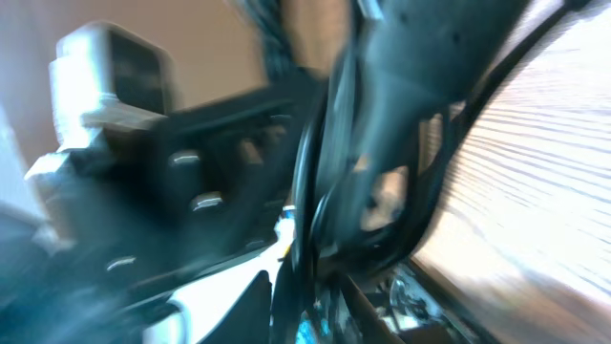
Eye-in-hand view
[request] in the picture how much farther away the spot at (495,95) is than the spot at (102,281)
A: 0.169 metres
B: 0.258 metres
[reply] A
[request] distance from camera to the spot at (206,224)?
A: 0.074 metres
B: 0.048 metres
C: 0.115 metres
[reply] C
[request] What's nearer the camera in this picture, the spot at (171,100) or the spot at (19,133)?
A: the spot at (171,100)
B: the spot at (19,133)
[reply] A
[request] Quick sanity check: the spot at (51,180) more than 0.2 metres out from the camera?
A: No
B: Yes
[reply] A
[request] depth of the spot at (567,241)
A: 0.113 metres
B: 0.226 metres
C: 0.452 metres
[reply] B
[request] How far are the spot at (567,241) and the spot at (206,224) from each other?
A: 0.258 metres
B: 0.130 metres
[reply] A
